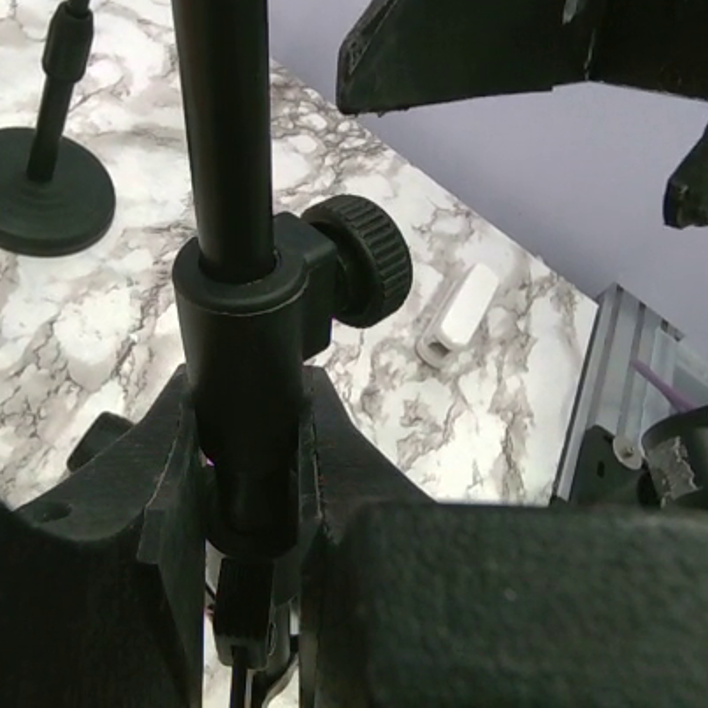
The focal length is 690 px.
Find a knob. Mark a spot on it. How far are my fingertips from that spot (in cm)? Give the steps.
Where the fingertips would meet: pixel (257, 382), depth ≈ 14.9 cm
Knob: pixel (375, 260), depth ≈ 10.5 cm
Forward = object depth - fingertip depth = 10.5 - 14.9 = -4.4 cm
Right of the fingertips ≈ 2.0 cm
Down from the fingertips ≈ -2.4 cm
Total distance = √(forward² + right² + down²) = √((-4.4)² + 2.0² + (-2.4)²) = 5.4 cm
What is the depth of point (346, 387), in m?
0.502
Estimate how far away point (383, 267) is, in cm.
10.5
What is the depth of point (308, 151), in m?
0.652
